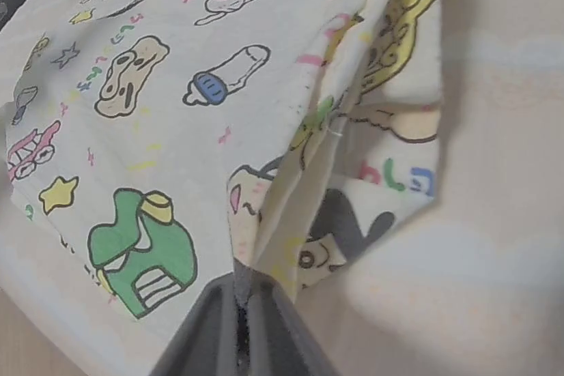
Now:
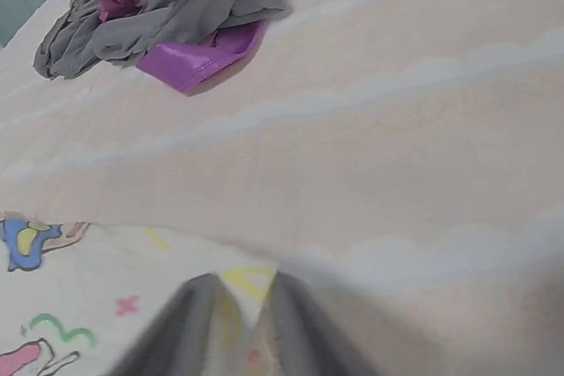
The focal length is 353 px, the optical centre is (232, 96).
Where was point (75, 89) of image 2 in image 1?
out of view
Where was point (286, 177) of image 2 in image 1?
out of view
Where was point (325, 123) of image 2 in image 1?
out of view
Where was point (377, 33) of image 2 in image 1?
out of view
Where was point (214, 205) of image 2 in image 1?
out of view
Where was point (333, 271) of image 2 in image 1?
out of view
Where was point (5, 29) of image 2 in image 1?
out of view
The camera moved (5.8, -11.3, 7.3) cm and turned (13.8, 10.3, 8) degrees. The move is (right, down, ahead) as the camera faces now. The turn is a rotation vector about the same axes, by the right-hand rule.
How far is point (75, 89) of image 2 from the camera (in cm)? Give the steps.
Same point in image 1: out of view, so can't triangulate
Estimated depth ≈ 33.4 cm
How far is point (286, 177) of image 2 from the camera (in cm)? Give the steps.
Same point in image 1: out of view, so can't triangulate
Estimated depth ≈ 14.4 cm
